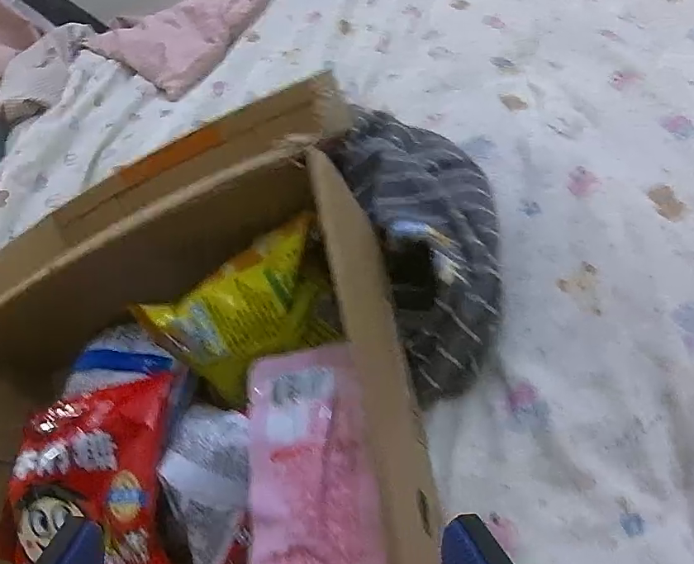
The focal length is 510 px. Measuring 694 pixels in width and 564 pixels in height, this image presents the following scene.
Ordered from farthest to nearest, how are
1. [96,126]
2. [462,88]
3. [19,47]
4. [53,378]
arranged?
1. [19,47]
2. [96,126]
3. [462,88]
4. [53,378]

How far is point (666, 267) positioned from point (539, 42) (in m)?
0.262

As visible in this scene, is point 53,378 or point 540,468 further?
point 53,378

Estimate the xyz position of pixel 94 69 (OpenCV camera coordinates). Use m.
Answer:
(-0.416, -0.396, 0.763)

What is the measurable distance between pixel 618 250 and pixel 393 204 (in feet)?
0.429

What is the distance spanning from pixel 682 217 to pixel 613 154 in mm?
67

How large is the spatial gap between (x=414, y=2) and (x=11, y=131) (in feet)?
2.320

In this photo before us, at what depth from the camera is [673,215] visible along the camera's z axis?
25.1 centimetres

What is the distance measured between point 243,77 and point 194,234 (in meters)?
0.456

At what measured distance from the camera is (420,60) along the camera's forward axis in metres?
0.461

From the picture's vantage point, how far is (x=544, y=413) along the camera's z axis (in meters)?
0.233

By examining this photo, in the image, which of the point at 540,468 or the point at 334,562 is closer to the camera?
the point at 334,562

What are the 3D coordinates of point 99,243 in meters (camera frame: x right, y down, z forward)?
(-0.123, -0.024, 0.237)

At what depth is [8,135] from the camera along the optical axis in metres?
0.748

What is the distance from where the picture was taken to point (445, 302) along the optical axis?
0.785 ft

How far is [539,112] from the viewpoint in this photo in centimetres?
35.1

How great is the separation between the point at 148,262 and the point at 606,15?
0.454 m

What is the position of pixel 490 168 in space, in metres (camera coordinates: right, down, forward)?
(0.099, -0.081, 0.338)

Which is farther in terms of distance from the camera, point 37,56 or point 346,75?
point 37,56

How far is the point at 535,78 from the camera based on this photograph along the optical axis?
37.8 cm

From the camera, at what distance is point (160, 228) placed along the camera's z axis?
238mm

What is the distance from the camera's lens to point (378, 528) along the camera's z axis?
0.171m

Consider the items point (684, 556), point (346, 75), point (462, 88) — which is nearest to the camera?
point (684, 556)
